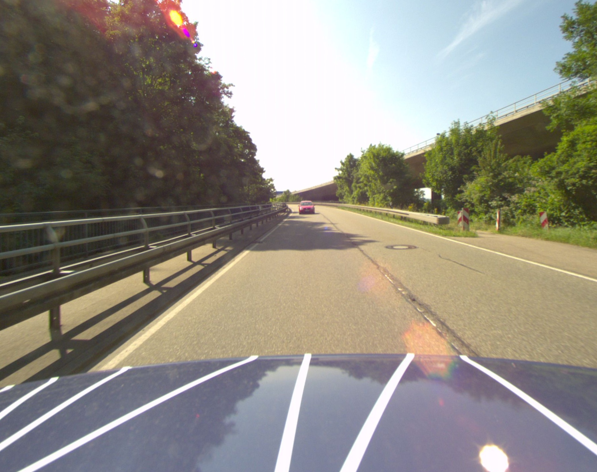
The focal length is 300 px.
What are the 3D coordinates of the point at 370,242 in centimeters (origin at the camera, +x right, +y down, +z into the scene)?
(287, 21, 1192)

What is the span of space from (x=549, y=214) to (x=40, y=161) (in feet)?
88.0

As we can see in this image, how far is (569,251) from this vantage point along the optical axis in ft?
32.6

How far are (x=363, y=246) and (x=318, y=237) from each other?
3.09 metres

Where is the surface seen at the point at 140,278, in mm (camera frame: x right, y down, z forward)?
(-2453, 630, 4914)

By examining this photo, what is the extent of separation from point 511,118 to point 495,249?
28.4m

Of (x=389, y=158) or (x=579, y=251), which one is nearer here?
(x=579, y=251)

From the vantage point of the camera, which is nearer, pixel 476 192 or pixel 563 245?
pixel 563 245

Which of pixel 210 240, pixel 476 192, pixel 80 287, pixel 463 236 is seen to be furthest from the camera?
pixel 476 192

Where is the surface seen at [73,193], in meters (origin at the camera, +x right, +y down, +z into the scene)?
(-10.30, -1.99, 14.14)

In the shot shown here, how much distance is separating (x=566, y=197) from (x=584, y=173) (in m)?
2.01

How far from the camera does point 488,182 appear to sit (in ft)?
51.1

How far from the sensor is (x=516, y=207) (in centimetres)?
1507

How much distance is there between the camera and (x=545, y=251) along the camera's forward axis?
31.7 ft

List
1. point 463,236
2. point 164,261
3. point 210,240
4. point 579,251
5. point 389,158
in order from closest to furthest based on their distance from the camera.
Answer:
1. point 164,261
2. point 210,240
3. point 579,251
4. point 463,236
5. point 389,158

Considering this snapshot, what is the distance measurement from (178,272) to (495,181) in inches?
664

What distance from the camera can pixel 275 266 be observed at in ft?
26.0

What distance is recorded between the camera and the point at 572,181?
980 cm

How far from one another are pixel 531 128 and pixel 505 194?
78.7ft

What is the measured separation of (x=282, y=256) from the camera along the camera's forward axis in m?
9.39

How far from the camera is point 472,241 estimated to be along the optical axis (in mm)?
11945

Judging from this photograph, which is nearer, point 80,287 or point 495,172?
point 80,287

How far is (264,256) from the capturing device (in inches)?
369
